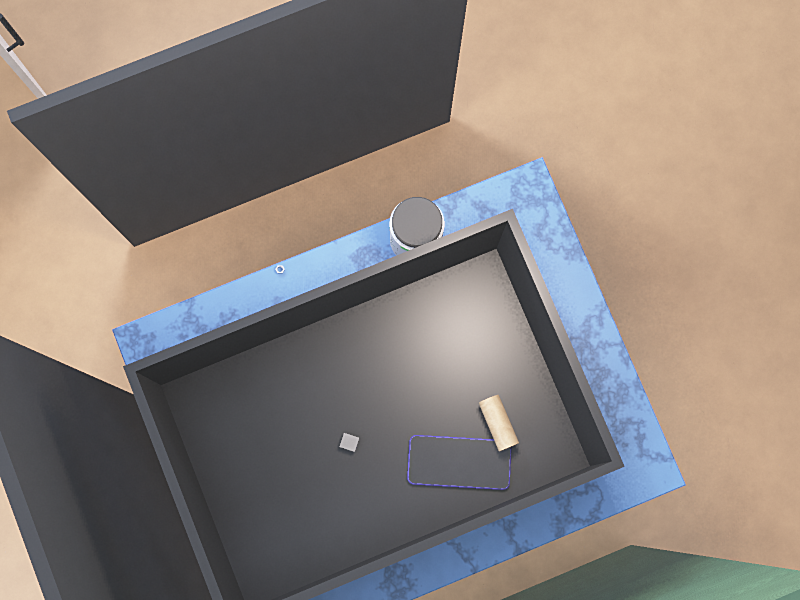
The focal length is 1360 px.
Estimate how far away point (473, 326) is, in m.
2.16
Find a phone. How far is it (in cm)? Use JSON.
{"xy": [458, 462], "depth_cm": 211.8}
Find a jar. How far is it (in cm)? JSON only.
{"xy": [415, 224], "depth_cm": 204.2}
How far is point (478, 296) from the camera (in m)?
2.17
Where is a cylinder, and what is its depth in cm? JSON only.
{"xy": [498, 422], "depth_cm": 209.4}
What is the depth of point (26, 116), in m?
2.06
